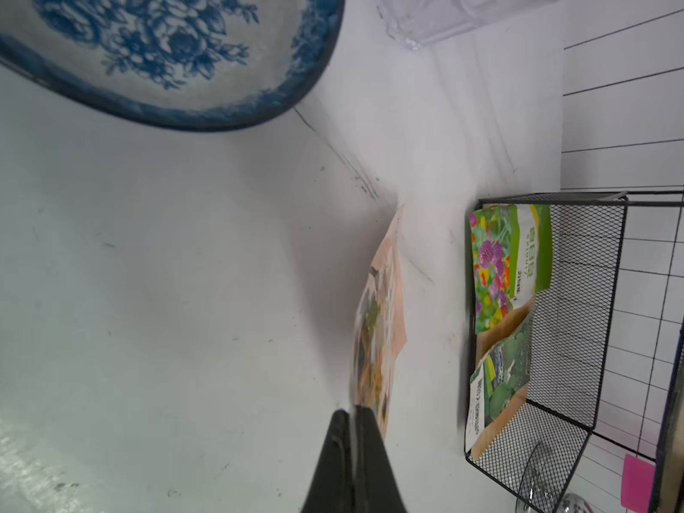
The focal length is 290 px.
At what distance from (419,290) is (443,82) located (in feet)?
0.525

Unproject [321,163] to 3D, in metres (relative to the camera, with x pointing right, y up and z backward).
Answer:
(-0.012, 0.051, -0.167)

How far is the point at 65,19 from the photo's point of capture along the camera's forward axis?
9.0cm

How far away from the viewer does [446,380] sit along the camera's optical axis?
313mm

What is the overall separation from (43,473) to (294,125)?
17.4cm

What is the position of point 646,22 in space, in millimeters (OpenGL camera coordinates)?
(335, 242, -319)

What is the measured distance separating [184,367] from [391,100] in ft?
0.633

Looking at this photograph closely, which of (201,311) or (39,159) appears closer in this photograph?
(39,159)

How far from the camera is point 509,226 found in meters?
0.299

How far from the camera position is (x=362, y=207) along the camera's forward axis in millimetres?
193

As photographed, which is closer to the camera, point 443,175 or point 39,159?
point 39,159

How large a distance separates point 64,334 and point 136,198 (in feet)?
0.177

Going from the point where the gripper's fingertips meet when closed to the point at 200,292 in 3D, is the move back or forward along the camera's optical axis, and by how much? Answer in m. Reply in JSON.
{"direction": "forward", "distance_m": 0.039}

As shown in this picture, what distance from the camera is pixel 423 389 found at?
28.4cm

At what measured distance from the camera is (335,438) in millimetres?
72

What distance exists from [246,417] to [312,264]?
0.089 m

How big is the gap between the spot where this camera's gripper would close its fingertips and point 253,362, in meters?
0.079

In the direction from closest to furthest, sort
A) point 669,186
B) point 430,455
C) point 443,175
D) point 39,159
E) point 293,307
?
1. point 39,159
2. point 293,307
3. point 443,175
4. point 430,455
5. point 669,186

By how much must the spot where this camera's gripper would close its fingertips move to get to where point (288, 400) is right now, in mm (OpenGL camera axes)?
(-32, -34, -83)

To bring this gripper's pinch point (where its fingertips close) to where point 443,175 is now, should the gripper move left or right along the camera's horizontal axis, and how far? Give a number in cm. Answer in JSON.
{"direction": "right", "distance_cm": 8.9}

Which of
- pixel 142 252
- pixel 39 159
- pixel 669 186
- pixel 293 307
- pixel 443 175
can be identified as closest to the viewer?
pixel 39 159

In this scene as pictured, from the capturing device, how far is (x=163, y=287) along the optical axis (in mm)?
124

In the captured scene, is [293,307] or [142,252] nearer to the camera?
[142,252]

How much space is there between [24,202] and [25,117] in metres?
0.025

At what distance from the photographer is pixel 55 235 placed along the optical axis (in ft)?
0.326

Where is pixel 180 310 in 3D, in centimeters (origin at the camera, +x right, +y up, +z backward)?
(-7.4, -2.3, -13.0)

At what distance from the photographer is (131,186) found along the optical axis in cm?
11.1
